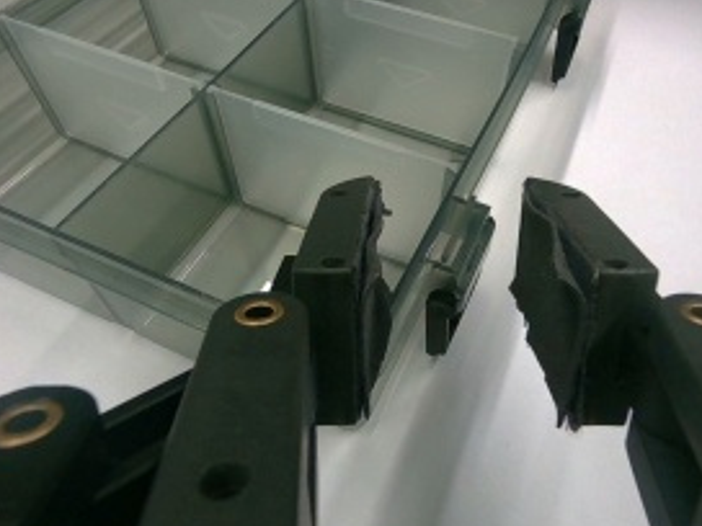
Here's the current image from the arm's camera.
Based on this photo, what's the distance between pixel (667, 88) and the black latch at pixel (450, 302)? A rough figure will do. Answer: 14 cm.
Depth ordering question: pixel (667, 88) in front of the black latch at pixel (450, 302) relative to the camera? Return a boolean. Answer: False
Give the depth of pixel (295, 207) relative to the camera. A rough figure will do. Answer: 15 cm.
Of pixel (587, 326) and pixel (450, 73), which has the smaller depth? Answer: Pixel (587, 326).
From the camera, how far is pixel (365, 11)? A rough figure will do. Answer: 15 cm.
